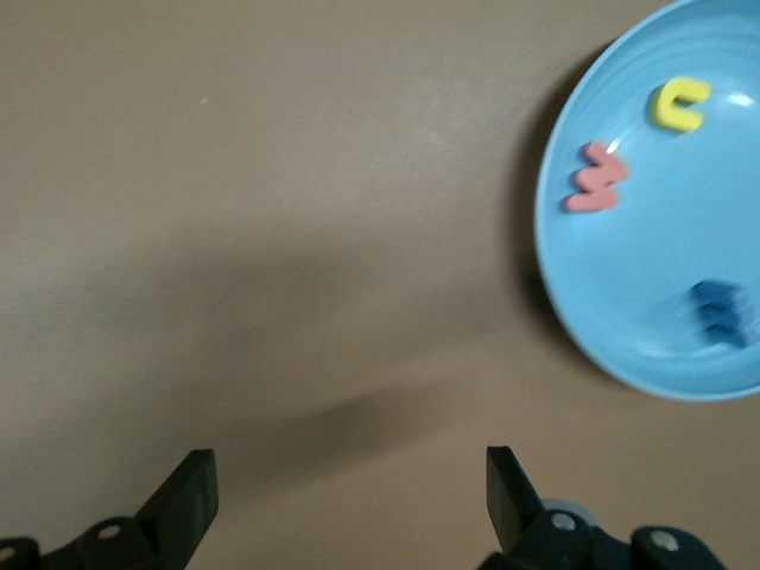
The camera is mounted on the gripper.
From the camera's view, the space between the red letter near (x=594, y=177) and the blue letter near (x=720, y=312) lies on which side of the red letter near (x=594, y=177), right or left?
right

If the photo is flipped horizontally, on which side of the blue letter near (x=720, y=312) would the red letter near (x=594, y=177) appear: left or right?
right

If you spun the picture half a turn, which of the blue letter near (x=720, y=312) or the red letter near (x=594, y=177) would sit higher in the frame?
the blue letter

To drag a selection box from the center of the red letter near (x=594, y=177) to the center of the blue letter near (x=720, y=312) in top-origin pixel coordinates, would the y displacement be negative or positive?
positive

